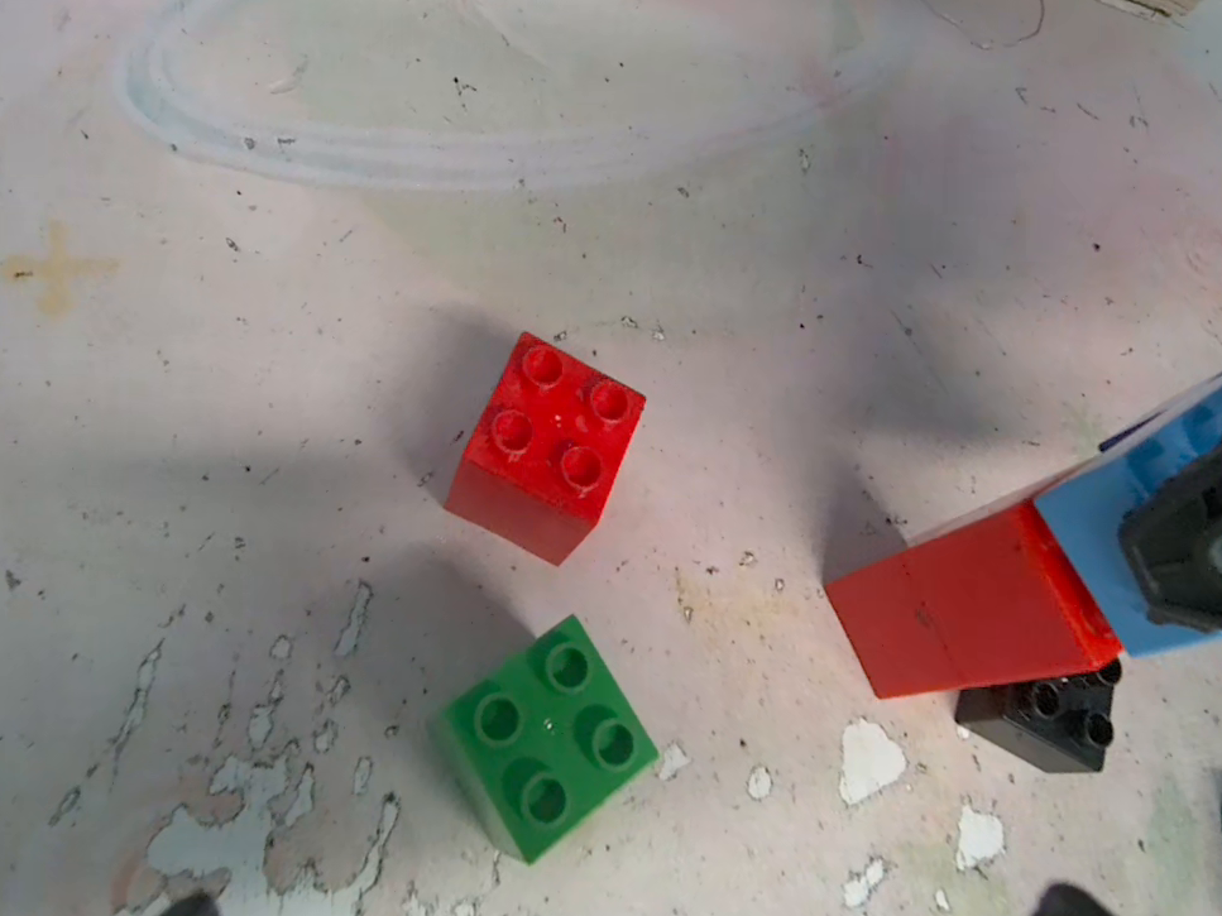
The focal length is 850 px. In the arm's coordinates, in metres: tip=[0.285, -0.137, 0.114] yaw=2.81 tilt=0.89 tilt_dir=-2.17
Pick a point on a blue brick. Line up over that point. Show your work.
Blue brick: pixel (1113, 484)
Spot straight below the gripper: (511, 856)
Offset right in the image: about 0.090 m
Offset up in the image: about 0.056 m
Image right, in the arm's axes = (cos(yaw), sin(yaw)) = (cos(2.81), sin(2.81)) = (-0.946, 0.326)
Image up, in the arm's axes = (-sin(yaw), cos(yaw)) = (-0.326, -0.946)
Move = offset right * image right + offset up * image up = 0.090 * (-0.946, 0.326) + 0.056 * (-0.326, -0.946) = (-0.103, -0.024) m
Goal = tip + move = (0.285, -0.137) + (-0.103, -0.024) = (0.182, -0.161) m
Length of the move = sqrt((-0.103)^2 + (-0.024)^2) = 0.106 m
Lined up before the move (within 0.02 m)? 0.106 >= 0.02, so no
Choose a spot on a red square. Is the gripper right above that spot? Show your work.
Red square: pixel (549, 442)
Spot straight below the gripper: (511, 856)
Offset right in the image: about 0.005 m
Offset up in the image: about 0.076 m
Image right, in the arm's axes = (cos(yaw), sin(yaw)) = (cos(2.81), sin(2.81)) = (-0.946, 0.326)
Image up, in the arm's axes = (-sin(yaw), cos(yaw)) = (-0.326, -0.946)
Move = offset right * image right + offset up * image up = 0.005 * (-0.946, 0.326) + 0.076 * (-0.326, -0.946) = (-0.030, -0.070) m
Goal = tip + move = (0.285, -0.137) + (-0.030, -0.070) = (0.255, -0.207) m
Length of the move = sqrt((-0.030)^2 + (-0.070)^2) = 0.076 m
Lined up (within 0.02 m)? 0.076 >= 0.02, so no
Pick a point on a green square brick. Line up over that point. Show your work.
Green square brick: pixel (541, 732)
Spot straight below the gripper: (511, 856)
Offset right in the image: about 0.005 m
Offset up in the image: about 0.021 m
Image right, in the arm's axes = (cos(yaw), sin(yaw)) = (cos(2.81), sin(2.81)) = (-0.946, 0.326)
Image up, in the arm's axes = (-sin(yaw), cos(yaw)) = (-0.326, -0.946)
Move = offset right * image right + offset up * image up = 0.005 * (-0.946, 0.326) + 0.021 * (-0.326, -0.946) = (-0.012, -0.018) m
Goal = tip + move = (0.285, -0.137) + (-0.012, -0.018) = (0.273, -0.155) m
Length of the move = sqrt((-0.012)^2 + (-0.018)^2) = 0.022 m
Lined up before the move (within 0.02 m)? 0.022 >= 0.02, so no
